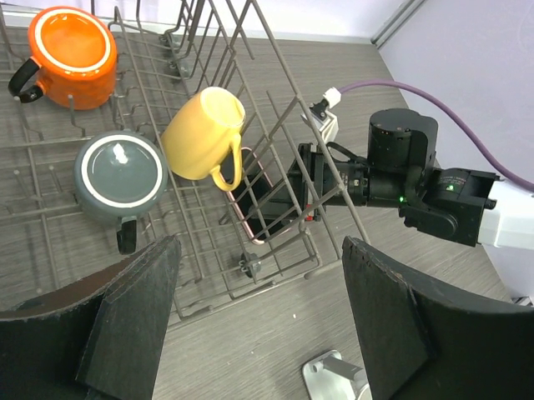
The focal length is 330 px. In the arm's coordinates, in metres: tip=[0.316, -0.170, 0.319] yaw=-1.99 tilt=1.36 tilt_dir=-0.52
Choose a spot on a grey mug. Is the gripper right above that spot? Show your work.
Grey mug: at (120, 175)
Going straight down, the gripper lands at: (160, 316)
Offset right in the image ≈ -0.071 m
Offset up in the image ≈ 0.108 m
Image right, in the arm's axes = (cos(yaw), sin(yaw)) = (cos(-1.99), sin(-1.99)) = (-0.407, -0.913)
Image up, in the arm's axes = (-sin(yaw), cos(yaw)) = (0.913, -0.407)
Move = offset right * image right + offset up * image up = -0.071 * (-0.407, -0.913) + 0.108 * (0.913, -0.407) = (0.128, 0.021) m
Target = tip + move = (0.316, -0.170) + (0.128, 0.021) = (0.444, -0.149) m
Length of the move = sqrt(0.128^2 + 0.021^2) = 0.130 m
Lined up (within 0.02 m)? 0.130 >= 0.02, so no
